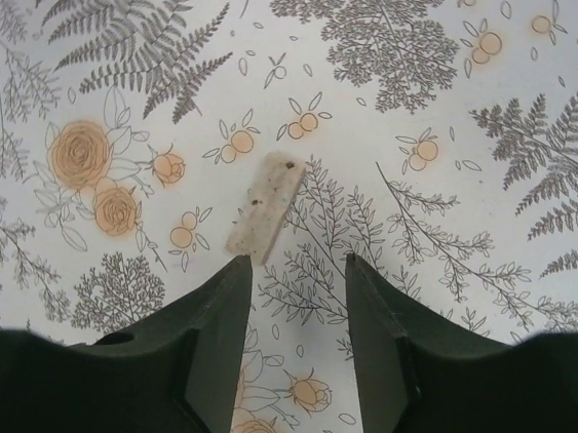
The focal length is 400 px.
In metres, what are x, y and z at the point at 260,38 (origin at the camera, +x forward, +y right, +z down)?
(0.215, -0.015, -0.096)

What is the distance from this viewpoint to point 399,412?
6.3 cm

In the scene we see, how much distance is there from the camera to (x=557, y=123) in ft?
0.599

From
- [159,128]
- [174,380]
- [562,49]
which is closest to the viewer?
[174,380]

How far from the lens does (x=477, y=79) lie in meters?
0.191

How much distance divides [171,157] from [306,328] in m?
0.117

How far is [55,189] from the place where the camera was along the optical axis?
0.237m

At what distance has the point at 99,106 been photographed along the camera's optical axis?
23.4 centimetres

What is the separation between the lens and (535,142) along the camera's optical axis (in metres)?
0.184

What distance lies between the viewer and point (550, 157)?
0.183 meters

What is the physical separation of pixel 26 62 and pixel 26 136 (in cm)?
4.6

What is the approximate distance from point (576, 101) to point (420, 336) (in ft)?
0.560

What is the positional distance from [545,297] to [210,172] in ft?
0.573

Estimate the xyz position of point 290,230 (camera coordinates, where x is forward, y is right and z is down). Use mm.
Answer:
(207, 1, 7)

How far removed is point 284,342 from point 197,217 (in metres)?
0.080

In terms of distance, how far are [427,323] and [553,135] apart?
0.492ft

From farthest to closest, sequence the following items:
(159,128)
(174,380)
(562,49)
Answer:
(159,128), (562,49), (174,380)

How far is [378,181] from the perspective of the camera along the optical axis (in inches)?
7.83

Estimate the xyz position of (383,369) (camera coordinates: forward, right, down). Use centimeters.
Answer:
(7.6, 1.8, 2.9)

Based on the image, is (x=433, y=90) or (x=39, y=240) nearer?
(x=433, y=90)

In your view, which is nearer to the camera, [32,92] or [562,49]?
[562,49]

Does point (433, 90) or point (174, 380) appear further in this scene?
point (433, 90)

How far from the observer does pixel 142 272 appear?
0.223 metres
